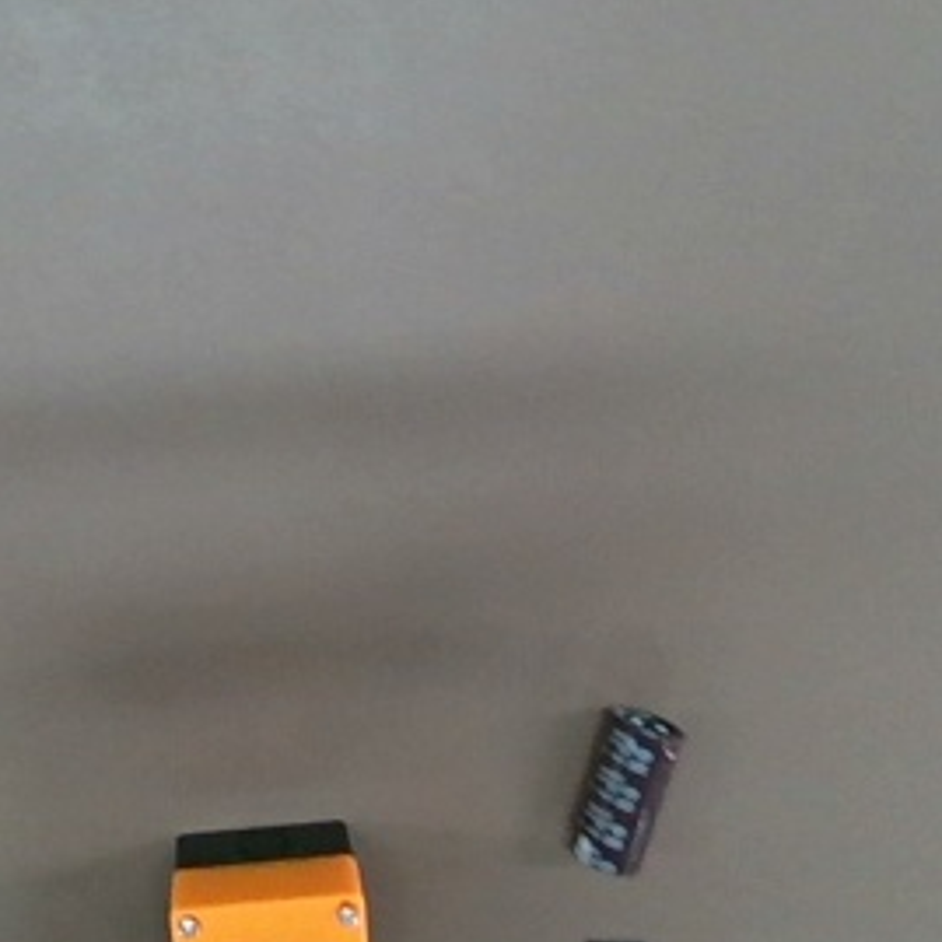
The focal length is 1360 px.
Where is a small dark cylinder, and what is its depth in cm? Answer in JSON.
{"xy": [625, 786], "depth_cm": 53.5}
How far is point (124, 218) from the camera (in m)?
0.504
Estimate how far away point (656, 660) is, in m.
0.551
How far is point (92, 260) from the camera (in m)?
0.506
